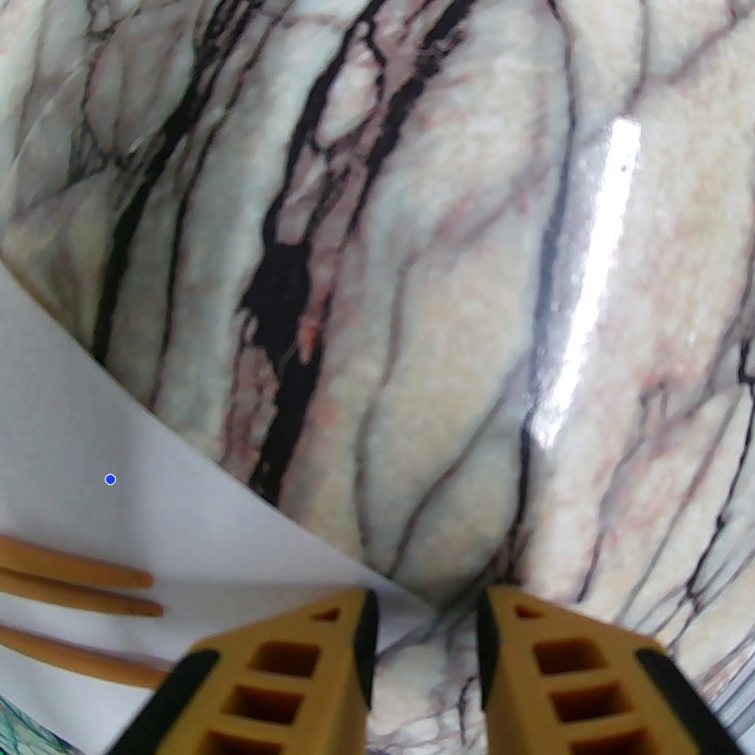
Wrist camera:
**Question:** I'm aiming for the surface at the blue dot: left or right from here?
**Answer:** left

